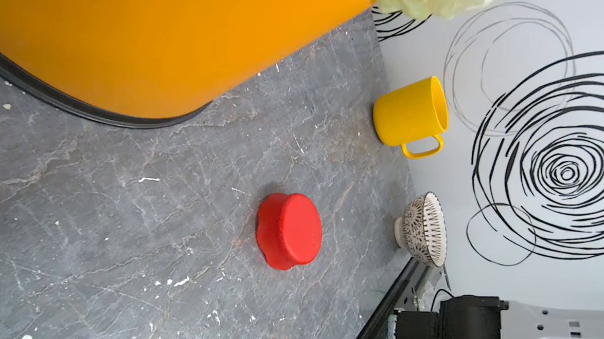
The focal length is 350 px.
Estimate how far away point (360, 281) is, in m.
0.467
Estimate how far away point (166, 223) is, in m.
0.253
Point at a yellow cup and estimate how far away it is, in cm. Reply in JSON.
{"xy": [409, 110], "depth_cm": 51.9}
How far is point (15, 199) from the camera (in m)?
0.186
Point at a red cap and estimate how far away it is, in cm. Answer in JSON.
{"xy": [289, 222], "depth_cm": 31.6}
